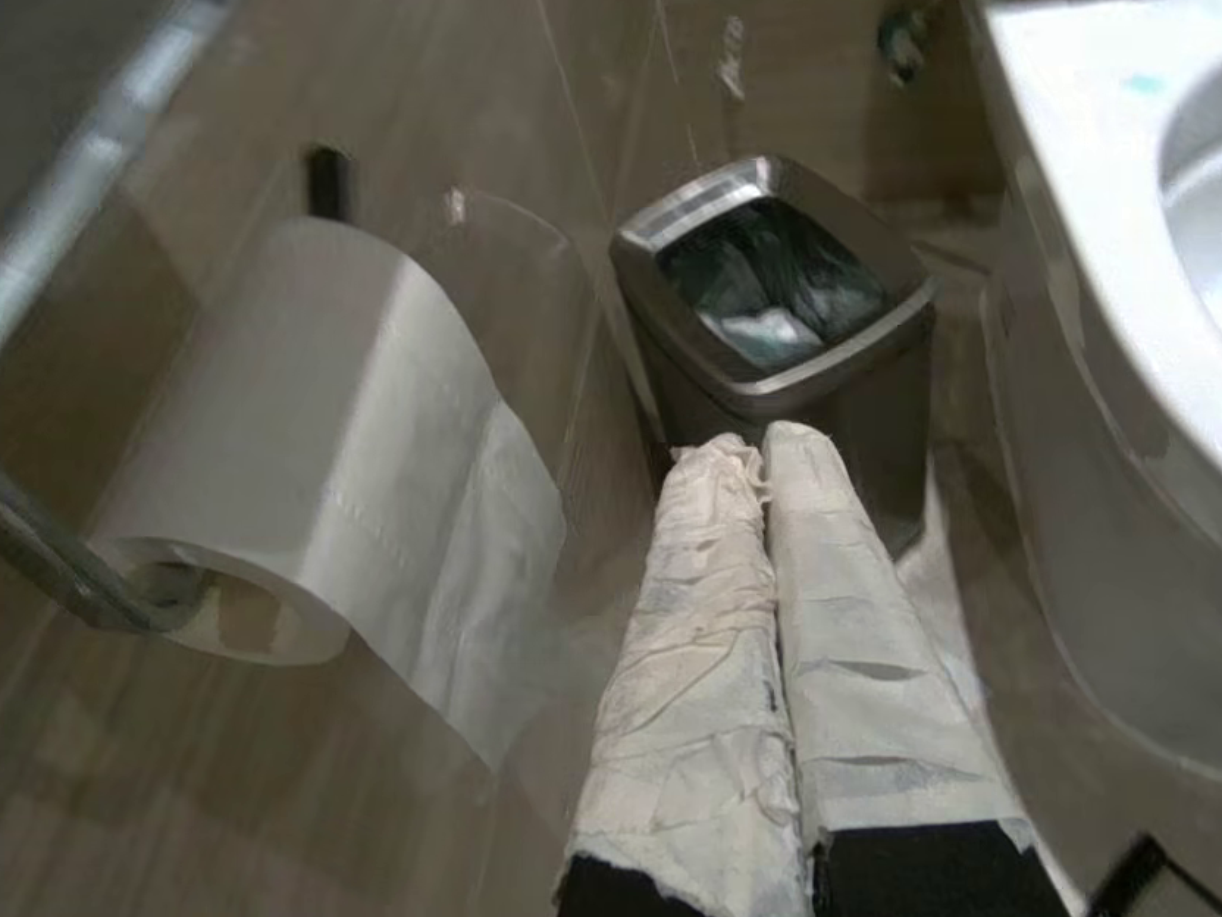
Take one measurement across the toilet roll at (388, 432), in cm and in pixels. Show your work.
Actual span ≈ 10.9 cm
Opposite edges: (297, 664), (444, 293)
Span in pixels = √((444 − 297)² + (664 − 293)²) = 399 px
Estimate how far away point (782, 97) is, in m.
1.007
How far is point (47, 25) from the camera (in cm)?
15.8
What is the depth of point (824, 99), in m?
1.003
